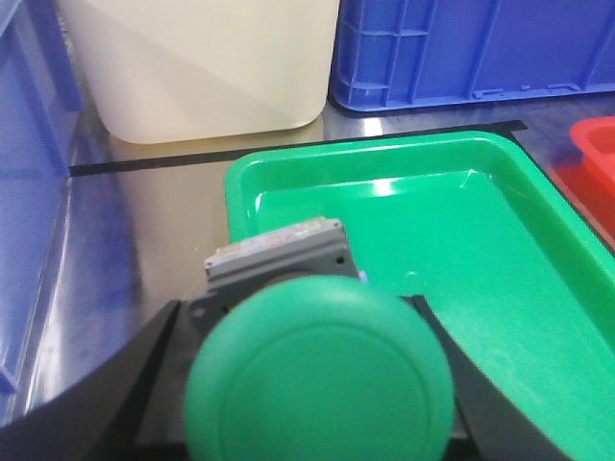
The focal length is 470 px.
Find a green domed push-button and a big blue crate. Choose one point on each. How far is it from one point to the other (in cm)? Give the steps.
Green domed push-button: at (323, 369), depth ≈ 7.1 cm
Big blue crate: at (406, 53), depth ≈ 46.6 cm
Offset across the image ≈ 20.8 cm
Depth offset = 46.6 − 7.1 = 39.5 cm
Straight-line distance = √(offset across the image² + depth offset²) = √(20.8² + 39.5²) = 44.6 cm
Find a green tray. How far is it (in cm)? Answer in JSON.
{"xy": [454, 220], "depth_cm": 39.4}
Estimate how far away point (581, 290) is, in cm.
33.5
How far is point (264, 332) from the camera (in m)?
0.07
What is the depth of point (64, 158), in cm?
39.9
